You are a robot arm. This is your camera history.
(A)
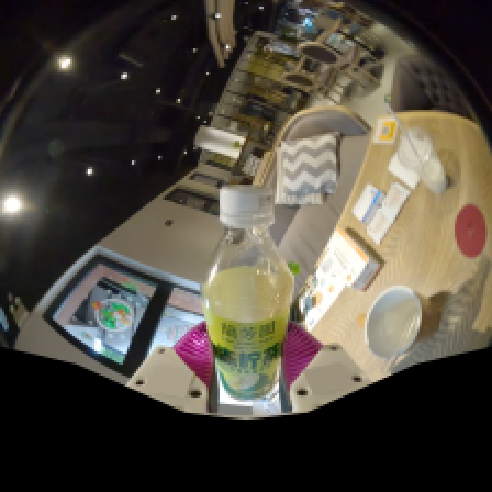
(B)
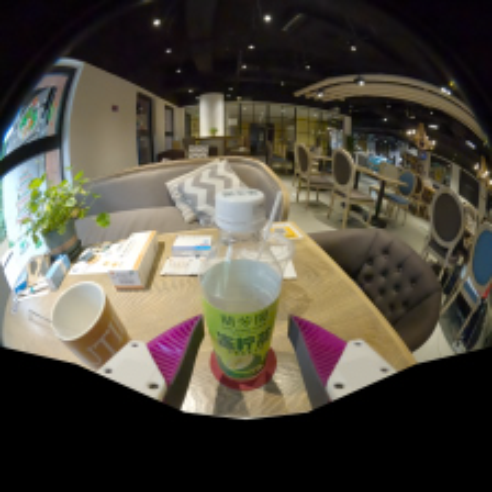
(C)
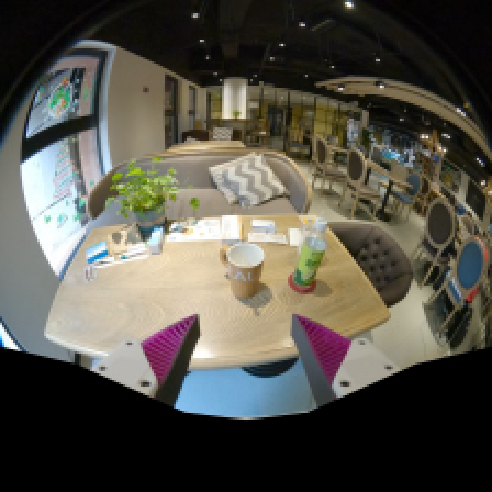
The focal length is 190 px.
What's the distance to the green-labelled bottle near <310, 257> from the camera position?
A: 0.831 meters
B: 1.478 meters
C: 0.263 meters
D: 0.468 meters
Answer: D
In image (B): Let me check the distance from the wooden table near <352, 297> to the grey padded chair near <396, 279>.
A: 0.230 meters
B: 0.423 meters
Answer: B
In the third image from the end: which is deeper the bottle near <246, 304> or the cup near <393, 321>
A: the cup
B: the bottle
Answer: A
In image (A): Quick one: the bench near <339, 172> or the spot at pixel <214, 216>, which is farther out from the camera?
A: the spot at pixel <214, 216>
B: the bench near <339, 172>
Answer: A
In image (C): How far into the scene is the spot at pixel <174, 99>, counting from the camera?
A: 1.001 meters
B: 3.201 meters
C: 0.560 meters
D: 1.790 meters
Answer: B
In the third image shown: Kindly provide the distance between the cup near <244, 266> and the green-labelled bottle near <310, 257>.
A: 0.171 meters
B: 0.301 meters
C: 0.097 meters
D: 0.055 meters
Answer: A
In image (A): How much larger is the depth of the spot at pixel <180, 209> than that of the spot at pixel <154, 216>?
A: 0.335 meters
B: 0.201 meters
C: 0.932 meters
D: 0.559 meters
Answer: D
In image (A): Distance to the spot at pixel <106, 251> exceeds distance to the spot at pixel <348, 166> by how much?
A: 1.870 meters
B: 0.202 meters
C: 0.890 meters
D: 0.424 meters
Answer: C
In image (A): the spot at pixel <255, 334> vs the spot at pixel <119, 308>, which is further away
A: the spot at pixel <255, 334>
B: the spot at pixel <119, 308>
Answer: B
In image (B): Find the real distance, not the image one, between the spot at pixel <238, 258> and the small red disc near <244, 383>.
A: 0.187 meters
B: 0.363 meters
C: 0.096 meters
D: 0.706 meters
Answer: A
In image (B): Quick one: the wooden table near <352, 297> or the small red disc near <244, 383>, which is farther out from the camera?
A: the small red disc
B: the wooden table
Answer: B
